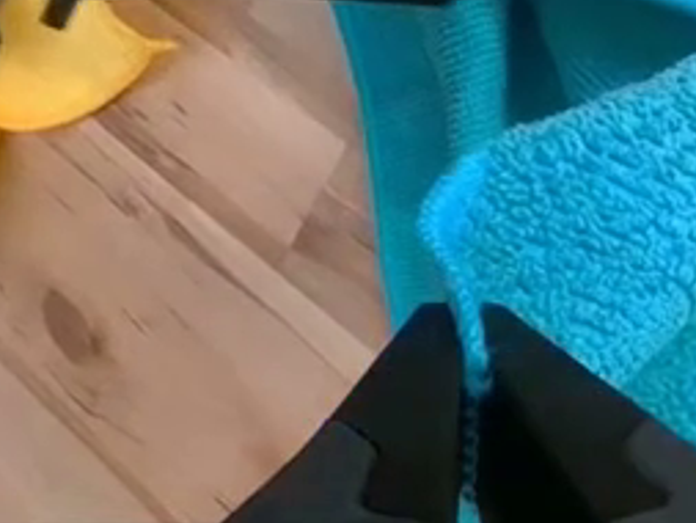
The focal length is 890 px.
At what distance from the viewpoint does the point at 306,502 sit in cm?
6.3

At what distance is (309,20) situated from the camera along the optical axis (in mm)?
249

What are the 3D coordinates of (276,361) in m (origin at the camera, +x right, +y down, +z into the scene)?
(-0.021, 0.029, 0.264)

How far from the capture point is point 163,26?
0.28 metres

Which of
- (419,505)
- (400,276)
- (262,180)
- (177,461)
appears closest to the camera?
(419,505)

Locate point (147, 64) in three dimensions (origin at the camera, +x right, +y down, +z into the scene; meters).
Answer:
(-0.063, -0.062, 0.279)

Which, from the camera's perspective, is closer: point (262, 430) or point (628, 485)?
point (628, 485)

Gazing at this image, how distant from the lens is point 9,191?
1.033ft

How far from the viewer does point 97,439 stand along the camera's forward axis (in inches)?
11.90

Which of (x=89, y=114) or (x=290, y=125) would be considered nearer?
(x=290, y=125)

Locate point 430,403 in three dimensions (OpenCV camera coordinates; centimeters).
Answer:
(0.7, 1.2, 7.9)

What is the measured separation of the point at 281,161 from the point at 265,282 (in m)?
0.04

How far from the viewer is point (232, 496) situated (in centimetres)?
27.7

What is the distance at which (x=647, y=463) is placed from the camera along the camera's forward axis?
67 millimetres

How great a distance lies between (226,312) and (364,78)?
0.09 m

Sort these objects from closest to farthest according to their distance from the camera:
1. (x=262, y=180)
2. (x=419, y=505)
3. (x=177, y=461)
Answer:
(x=419, y=505) → (x=262, y=180) → (x=177, y=461)

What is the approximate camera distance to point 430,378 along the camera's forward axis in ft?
0.28

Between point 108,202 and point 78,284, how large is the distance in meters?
0.03

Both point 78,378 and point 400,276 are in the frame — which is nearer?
point 400,276

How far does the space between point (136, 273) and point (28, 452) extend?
0.08 meters

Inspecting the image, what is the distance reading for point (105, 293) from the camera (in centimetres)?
29.5

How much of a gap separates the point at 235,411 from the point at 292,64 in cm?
10.4

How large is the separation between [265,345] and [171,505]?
0.211 feet
